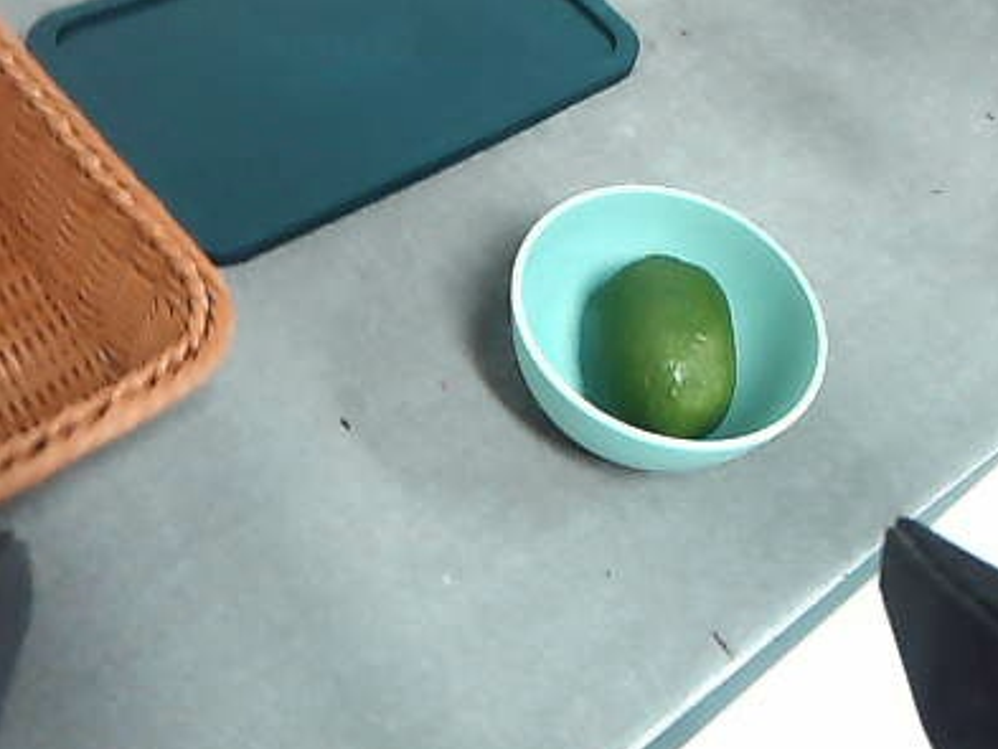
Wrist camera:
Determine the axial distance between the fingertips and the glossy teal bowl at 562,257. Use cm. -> 33.4 cm
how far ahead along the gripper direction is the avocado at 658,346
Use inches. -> 11.6 in
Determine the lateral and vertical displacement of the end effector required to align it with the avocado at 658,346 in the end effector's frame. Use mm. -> Right: 74 mm, down: 105 mm
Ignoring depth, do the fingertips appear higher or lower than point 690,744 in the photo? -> Higher
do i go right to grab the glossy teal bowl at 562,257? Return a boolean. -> True
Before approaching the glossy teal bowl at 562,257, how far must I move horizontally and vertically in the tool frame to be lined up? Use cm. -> Right: 4.0 cm, down: 8.3 cm
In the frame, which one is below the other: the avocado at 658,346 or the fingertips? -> The fingertips
